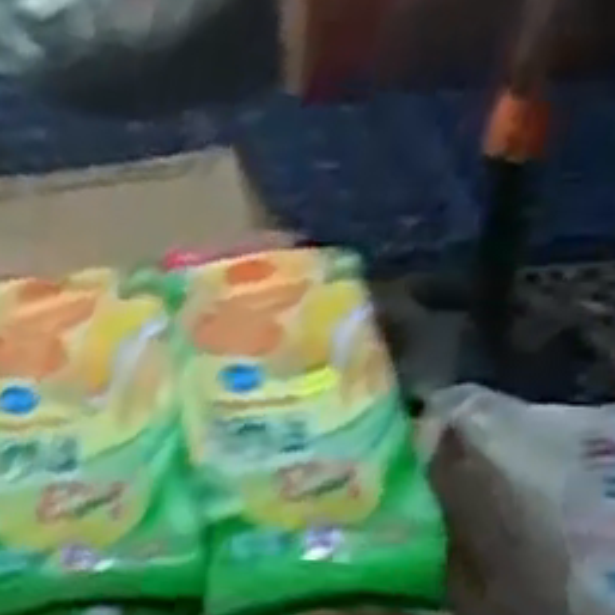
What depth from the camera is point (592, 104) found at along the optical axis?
1.665 m

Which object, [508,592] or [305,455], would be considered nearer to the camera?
[305,455]

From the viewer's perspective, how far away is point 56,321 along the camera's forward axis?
733mm

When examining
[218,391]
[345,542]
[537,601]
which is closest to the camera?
[345,542]

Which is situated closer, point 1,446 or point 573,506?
point 1,446

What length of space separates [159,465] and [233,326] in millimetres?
115

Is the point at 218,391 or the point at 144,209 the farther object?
the point at 144,209

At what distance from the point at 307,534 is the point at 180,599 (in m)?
0.062

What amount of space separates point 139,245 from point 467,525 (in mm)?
585

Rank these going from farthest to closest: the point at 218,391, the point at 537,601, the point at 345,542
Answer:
the point at 537,601 > the point at 218,391 > the point at 345,542

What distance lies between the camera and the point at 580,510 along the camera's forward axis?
835mm

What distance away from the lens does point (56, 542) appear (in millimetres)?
623

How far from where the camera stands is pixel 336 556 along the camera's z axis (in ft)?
2.095

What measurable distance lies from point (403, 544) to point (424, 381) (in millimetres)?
921

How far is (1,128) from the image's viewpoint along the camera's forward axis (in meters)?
2.058

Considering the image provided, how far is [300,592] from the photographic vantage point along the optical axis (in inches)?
25.03

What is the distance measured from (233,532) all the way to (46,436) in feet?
0.344

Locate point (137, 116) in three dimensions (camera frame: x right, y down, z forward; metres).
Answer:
(-0.252, -0.283, 2.126)

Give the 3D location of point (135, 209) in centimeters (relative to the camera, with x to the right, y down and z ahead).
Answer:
(-15.4, -8.8, 128.6)

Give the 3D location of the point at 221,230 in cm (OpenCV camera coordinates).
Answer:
(-7.9, -7.0, 132.0)

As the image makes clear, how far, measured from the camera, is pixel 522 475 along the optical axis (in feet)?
2.751

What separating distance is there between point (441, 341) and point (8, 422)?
0.933m

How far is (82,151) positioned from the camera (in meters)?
2.153
